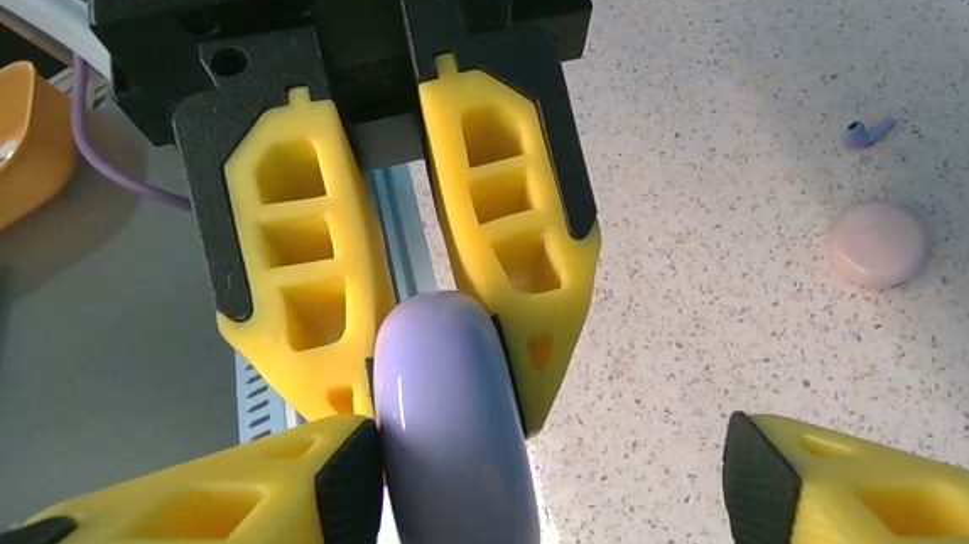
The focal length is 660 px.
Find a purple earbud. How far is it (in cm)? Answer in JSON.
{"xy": [856, 136], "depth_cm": 39.0}
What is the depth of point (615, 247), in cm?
42.3
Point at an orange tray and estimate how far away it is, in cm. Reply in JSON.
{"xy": [36, 110], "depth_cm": 65.2}
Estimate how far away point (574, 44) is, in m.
0.154
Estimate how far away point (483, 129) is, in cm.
11.7
